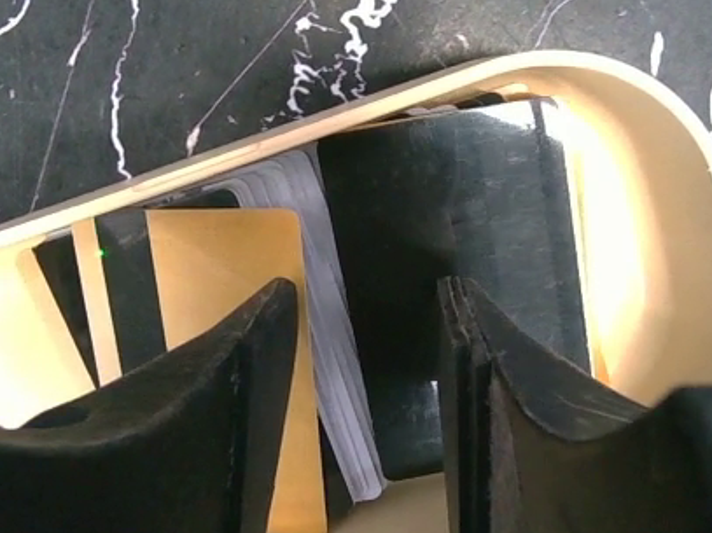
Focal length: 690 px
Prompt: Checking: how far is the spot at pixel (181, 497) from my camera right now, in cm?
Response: 7.2 cm or so.

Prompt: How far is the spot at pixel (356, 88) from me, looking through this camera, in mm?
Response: It's 165 mm away.

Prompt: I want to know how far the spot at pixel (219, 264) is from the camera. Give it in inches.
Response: 6.2 in from the camera.

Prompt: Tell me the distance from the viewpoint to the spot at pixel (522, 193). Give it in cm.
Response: Maybe 14.9 cm.

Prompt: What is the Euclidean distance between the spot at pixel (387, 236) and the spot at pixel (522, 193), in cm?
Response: Just about 3.1 cm.

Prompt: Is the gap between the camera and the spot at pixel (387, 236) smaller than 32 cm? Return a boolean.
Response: True

